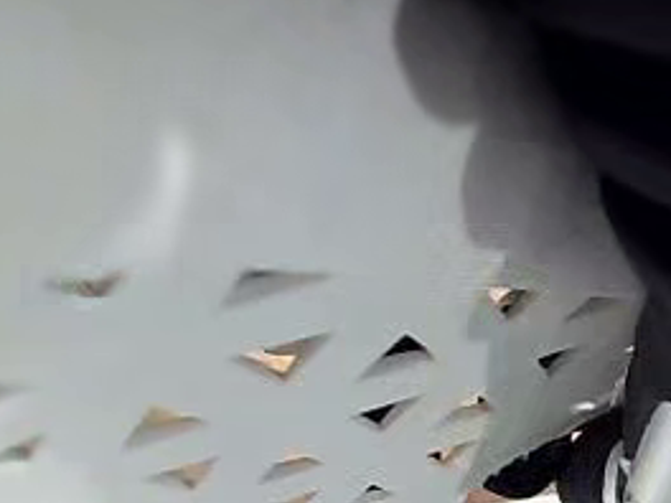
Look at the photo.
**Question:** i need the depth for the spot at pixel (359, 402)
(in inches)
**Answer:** 3.4 inches

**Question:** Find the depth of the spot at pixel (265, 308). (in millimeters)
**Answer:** 71 millimeters

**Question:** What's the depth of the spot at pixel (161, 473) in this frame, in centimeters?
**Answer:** 8.9 centimeters

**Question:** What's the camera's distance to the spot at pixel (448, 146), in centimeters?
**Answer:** 6.4 centimeters

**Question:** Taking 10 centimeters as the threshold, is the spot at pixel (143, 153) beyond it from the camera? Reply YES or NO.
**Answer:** NO

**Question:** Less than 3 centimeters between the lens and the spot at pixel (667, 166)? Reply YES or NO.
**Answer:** NO

